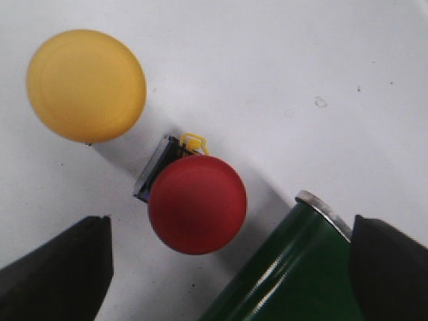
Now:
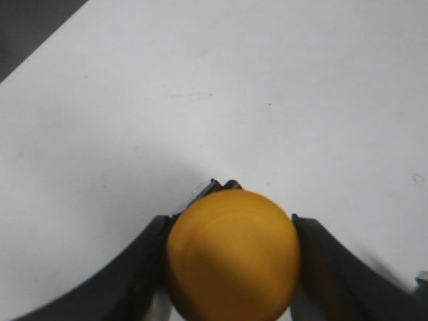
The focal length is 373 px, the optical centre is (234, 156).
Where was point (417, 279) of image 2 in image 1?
[296, 198]
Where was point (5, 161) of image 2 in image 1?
out of view
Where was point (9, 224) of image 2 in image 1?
out of view
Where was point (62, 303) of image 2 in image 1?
on the gripper
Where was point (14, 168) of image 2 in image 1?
out of view
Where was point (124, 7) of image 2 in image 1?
out of view
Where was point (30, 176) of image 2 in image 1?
out of view
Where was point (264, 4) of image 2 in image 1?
out of view
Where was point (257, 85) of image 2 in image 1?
out of view
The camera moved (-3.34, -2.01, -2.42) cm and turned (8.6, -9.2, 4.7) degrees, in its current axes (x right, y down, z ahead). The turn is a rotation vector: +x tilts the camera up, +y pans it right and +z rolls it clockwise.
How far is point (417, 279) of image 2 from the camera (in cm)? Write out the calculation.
In image 1: (296, 198)
Lens distortion: small
Corrected for the turn = (296, 198) rotated by (-8.6, 9.2, -4.7) degrees = (369, 251)
Disparity in x = 369 - 417 = -48 px
Pixels from centre = 369 - 234 = 135 px
Depth = (focal length × move right - pixels from centre × move ahead) / disparity = (373 × (-3.34) - 135 × (-2.42)) / (-48) = (-1245.82 - (-326.7)) / (-48) = -919.12 / (-48) = 19.1 cm
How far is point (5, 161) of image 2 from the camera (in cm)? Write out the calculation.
In image 1: out of view, so can't triangulate
Depth by eye ≈ 21.1 cm
